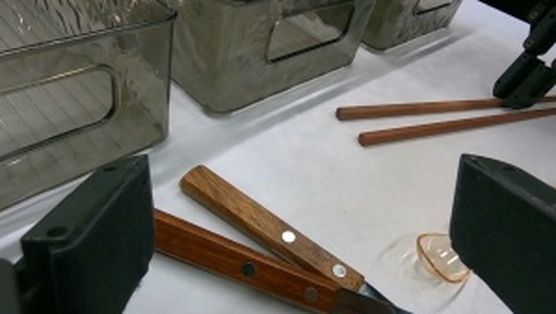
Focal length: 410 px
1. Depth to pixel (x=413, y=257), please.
20.4 centimeters
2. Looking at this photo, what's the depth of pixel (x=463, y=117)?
31.5 centimeters
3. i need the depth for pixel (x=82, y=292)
6.4 centimeters
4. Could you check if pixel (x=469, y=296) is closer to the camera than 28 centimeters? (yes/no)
Yes
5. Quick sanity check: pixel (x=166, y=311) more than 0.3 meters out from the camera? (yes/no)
No
